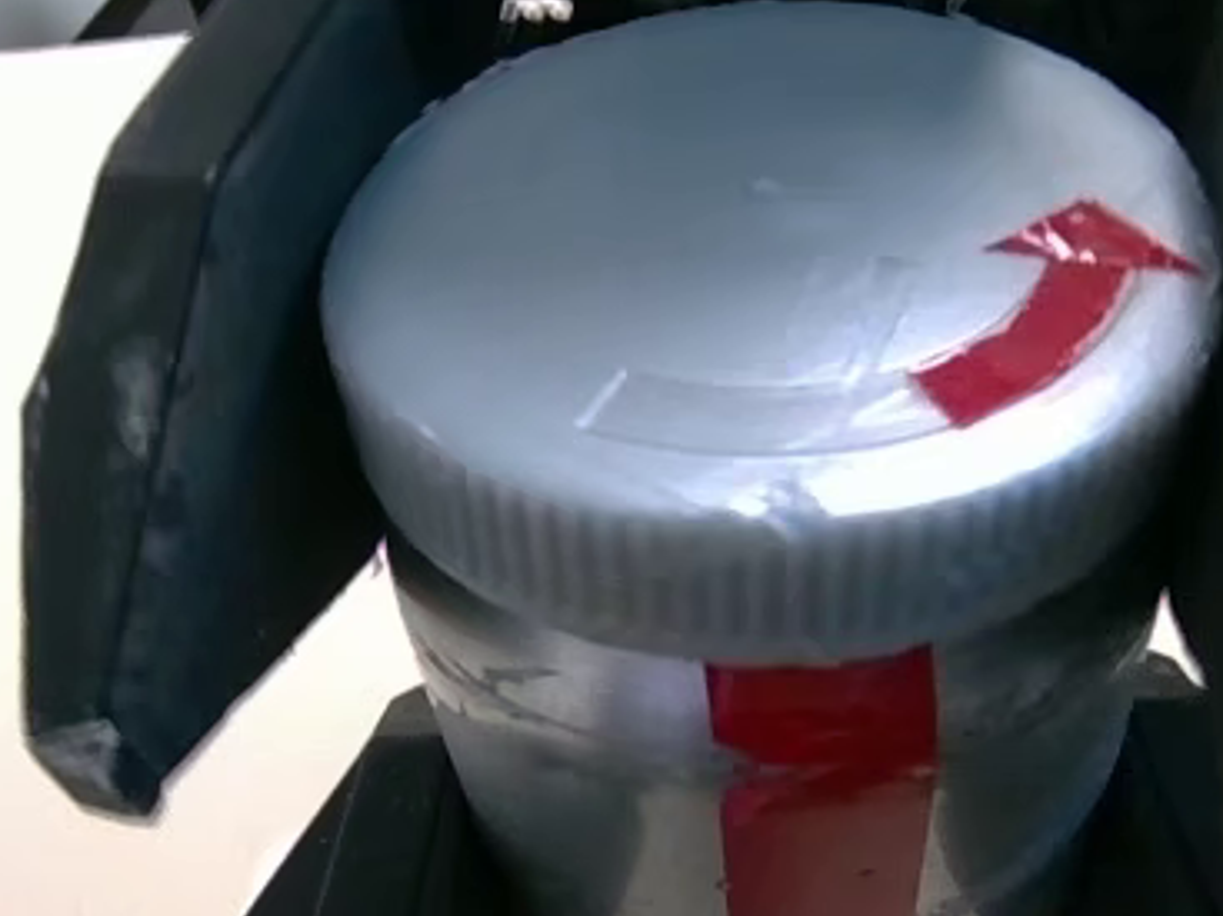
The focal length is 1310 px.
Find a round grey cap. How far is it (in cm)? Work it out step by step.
Position in the image: (771, 331)
Opposite edges: (328, 333), (1214, 333)
Apparent size = 1214 - 328 = 886 px
Real size ~ 4.8 cm
Distance from the camera = focal length * real size / apparent size = 1310 * 4.8 / 886 = 7.1 cm
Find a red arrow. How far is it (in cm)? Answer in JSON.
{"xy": [1098, 248], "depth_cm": 7.3}
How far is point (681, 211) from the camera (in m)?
0.078
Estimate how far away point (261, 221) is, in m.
0.075
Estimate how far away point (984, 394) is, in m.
0.067
